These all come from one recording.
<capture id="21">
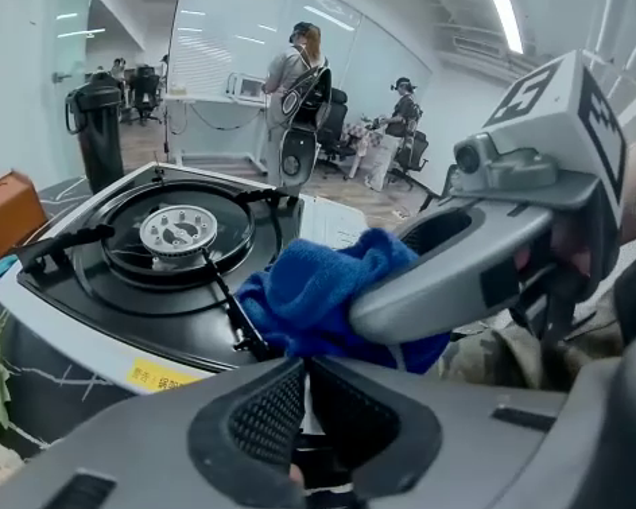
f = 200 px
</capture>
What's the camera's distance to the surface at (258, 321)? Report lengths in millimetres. roughly 99 millimeters
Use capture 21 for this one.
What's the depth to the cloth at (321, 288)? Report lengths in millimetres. roughly 83 millimeters
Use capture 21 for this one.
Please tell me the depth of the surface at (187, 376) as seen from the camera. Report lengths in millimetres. roughly 83 millimeters
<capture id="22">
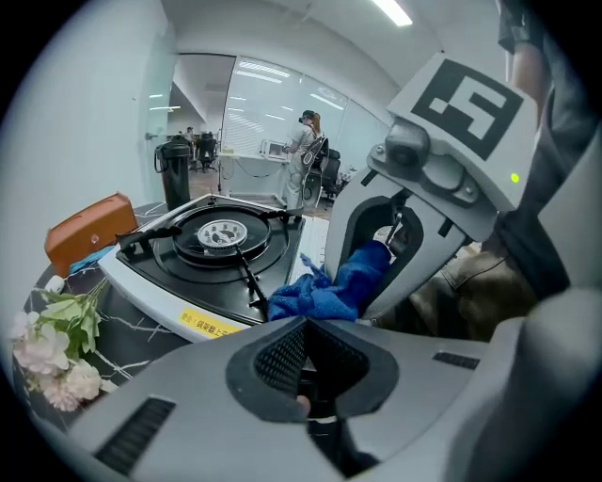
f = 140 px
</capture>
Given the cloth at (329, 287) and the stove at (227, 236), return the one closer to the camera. the cloth
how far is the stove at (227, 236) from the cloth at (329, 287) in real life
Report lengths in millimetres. roughly 156 millimeters
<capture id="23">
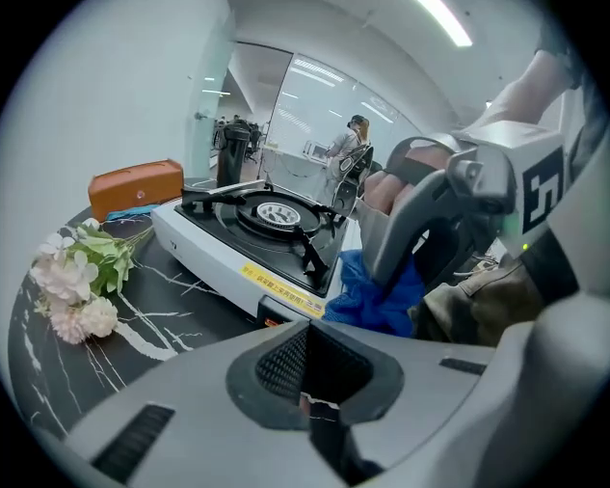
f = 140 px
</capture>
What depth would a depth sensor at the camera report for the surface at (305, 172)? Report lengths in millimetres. roughly 2413 millimeters
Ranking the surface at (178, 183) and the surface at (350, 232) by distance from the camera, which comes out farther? the surface at (178, 183)
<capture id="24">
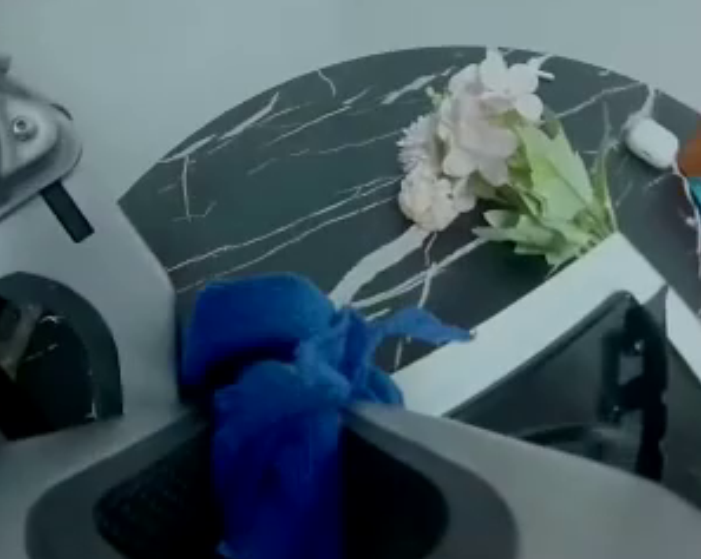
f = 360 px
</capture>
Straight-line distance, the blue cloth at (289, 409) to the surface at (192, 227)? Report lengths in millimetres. roughly 234 millimeters
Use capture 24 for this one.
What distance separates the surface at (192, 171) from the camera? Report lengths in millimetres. roughly 305 millimeters
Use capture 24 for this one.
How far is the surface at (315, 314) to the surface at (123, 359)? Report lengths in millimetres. roughly 55 millimeters
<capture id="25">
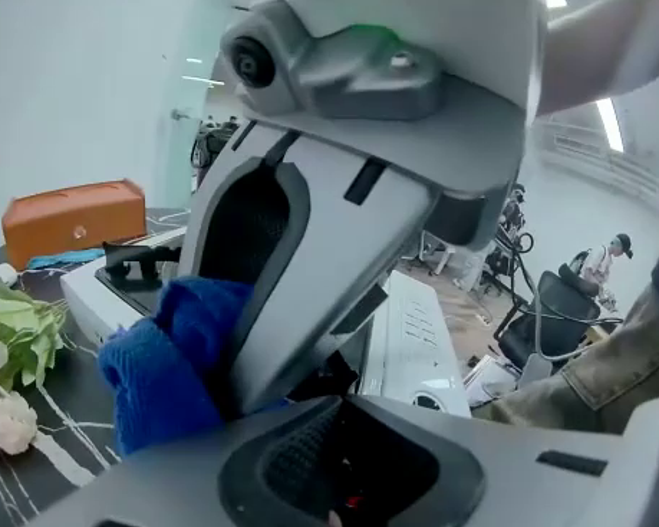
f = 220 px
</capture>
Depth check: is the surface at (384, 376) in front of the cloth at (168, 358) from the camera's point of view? no
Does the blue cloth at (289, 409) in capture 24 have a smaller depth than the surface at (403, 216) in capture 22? yes
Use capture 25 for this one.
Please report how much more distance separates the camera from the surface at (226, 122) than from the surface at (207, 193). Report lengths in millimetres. roughly 250 millimeters
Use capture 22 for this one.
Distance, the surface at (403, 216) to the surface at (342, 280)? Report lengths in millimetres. roughly 76 millimeters
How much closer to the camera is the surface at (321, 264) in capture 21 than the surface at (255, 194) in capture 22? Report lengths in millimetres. 2394 millimeters
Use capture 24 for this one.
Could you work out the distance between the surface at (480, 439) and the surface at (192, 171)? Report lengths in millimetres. roughly 320 millimeters
